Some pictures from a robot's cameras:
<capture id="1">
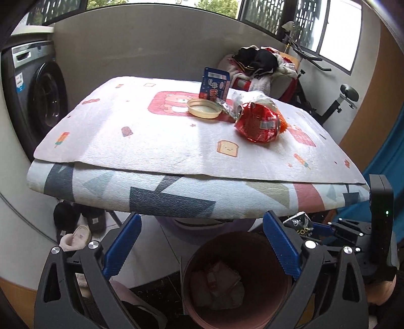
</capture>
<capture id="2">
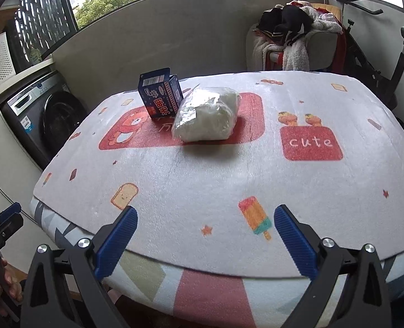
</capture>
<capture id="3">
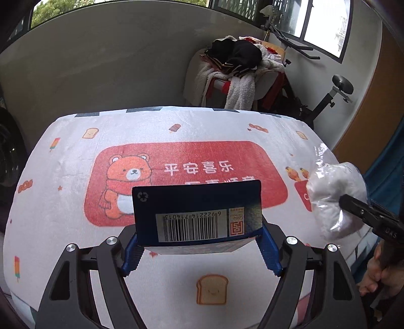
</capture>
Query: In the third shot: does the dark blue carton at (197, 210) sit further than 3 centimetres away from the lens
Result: yes
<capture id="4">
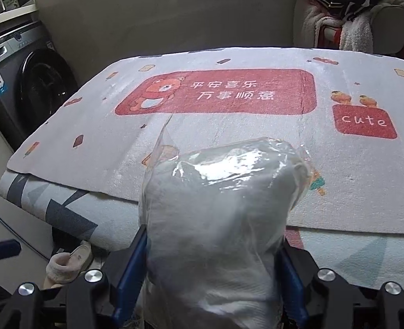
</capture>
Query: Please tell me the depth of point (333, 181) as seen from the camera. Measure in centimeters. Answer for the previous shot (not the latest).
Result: 14.2 centimetres
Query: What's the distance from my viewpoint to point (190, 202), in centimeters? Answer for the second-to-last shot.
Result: 8.1 centimetres
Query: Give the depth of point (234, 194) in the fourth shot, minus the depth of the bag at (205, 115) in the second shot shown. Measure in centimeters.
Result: -14.4 centimetres
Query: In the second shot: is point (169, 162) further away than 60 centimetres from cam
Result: no
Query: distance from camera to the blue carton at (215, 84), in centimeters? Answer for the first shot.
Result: 38.6 centimetres
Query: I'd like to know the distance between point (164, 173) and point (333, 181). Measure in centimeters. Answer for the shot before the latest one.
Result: 26.5 centimetres
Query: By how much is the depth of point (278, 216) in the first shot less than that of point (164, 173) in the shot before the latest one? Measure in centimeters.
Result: 4.9 centimetres
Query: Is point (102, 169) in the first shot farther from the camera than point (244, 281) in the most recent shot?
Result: yes
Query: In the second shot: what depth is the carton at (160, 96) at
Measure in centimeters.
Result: 33.0 centimetres
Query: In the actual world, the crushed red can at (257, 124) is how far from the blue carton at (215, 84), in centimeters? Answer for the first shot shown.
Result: 17.1 centimetres
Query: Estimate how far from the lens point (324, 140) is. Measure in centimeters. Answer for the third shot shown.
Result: 114.8 centimetres
